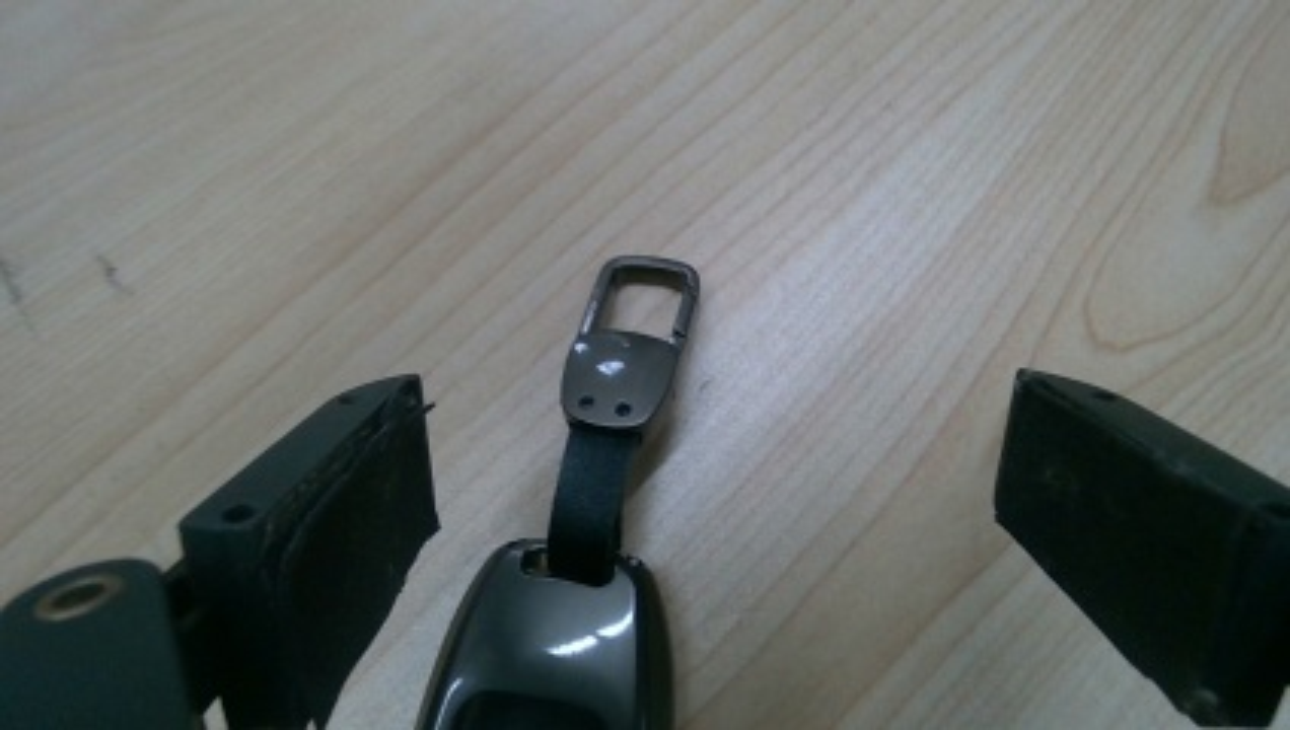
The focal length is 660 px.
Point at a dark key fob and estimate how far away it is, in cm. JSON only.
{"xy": [558, 655], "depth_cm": 10.3}
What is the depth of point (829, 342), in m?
0.134
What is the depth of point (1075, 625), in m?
0.113
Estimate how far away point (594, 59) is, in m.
0.164
